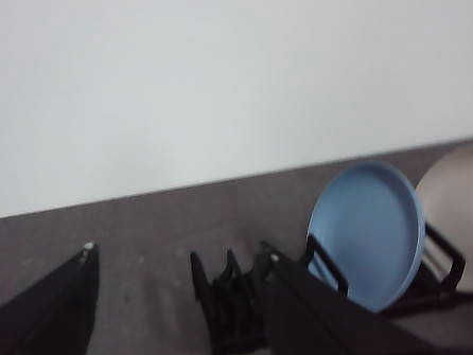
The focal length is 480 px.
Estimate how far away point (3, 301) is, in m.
0.718
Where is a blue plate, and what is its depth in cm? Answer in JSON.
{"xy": [366, 222], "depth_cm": 64.1}
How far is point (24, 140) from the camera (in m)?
0.862
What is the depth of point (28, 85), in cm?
82.2
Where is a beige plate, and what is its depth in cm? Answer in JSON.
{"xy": [462, 192], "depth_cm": 67.5}
